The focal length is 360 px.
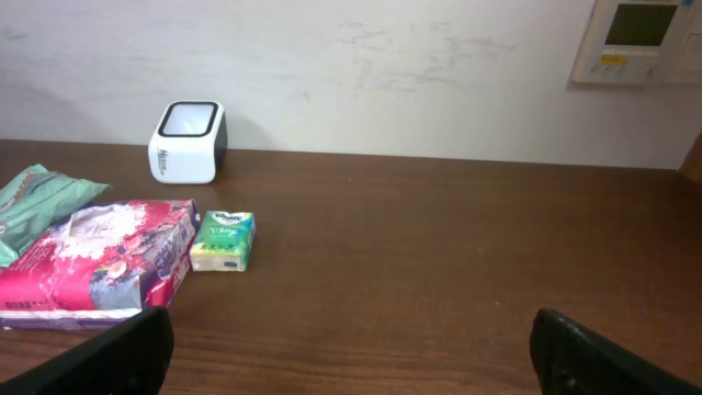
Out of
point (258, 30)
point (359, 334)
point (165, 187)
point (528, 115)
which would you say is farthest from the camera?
point (528, 115)

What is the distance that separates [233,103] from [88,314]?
41.6cm

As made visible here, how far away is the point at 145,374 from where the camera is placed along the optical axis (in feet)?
0.28

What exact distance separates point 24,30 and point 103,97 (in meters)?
0.14

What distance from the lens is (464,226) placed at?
1.477ft

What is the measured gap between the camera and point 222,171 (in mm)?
558

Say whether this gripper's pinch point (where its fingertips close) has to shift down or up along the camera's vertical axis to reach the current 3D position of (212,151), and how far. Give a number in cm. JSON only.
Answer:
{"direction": "up", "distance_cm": 9.7}

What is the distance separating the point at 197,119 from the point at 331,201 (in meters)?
0.24

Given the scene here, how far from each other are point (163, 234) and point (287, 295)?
4.83 inches

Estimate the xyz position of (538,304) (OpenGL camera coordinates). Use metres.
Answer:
(0.181, -0.103, -0.337)

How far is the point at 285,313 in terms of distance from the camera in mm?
314

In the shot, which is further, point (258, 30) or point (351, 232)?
point (258, 30)

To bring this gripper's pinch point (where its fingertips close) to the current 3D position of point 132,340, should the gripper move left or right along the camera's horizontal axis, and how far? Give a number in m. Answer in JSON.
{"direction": "left", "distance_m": 0.048}

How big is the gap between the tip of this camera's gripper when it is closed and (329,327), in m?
0.22

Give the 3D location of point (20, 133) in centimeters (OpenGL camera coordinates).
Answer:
(-59.4, 11.4, -64.0)

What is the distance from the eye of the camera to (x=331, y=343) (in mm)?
289

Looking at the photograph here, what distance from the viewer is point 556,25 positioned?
53.2 centimetres

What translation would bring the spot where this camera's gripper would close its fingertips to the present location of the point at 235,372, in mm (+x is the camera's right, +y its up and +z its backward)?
(-84, -96, -168)

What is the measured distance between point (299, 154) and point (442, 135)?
25.2cm

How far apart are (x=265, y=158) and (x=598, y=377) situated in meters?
0.58

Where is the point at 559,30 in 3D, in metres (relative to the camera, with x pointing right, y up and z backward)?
(0.322, 0.252, -0.535)

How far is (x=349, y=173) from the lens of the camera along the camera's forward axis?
56.8cm

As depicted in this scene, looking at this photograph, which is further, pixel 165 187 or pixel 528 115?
pixel 528 115

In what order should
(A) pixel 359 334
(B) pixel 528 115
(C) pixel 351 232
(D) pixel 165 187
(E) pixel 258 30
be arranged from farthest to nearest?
(B) pixel 528 115
(E) pixel 258 30
(D) pixel 165 187
(C) pixel 351 232
(A) pixel 359 334

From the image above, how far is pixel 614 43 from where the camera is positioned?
21.27 inches

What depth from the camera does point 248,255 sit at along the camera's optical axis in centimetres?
36.7

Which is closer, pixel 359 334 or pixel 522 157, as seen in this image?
pixel 359 334
